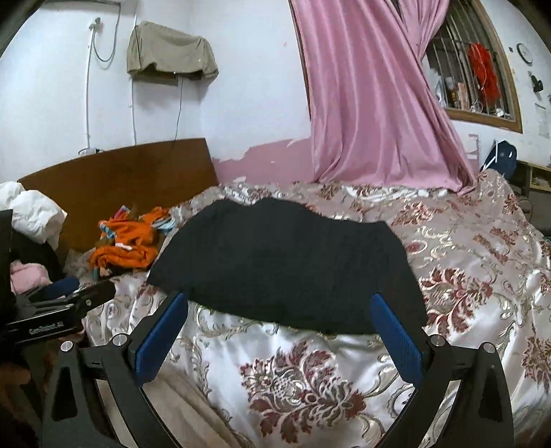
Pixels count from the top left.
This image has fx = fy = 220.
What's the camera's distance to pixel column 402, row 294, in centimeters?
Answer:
28.5
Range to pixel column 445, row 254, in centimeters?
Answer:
37.3
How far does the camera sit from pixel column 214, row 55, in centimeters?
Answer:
143.7
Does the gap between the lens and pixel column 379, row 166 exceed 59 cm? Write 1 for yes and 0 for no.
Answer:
1
